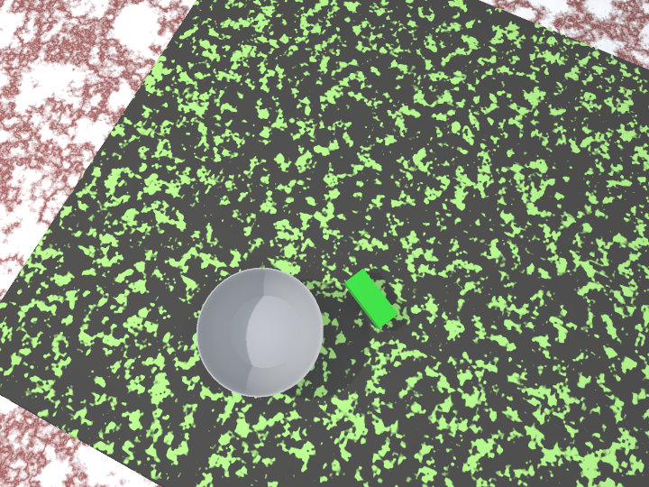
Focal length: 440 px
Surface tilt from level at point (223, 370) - 63 degrees
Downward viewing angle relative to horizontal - 78 degrees
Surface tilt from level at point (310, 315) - 58 degrees
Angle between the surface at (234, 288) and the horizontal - 62 degrees
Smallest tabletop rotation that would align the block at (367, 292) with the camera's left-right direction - 53 degrees
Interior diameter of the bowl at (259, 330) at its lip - 4 in
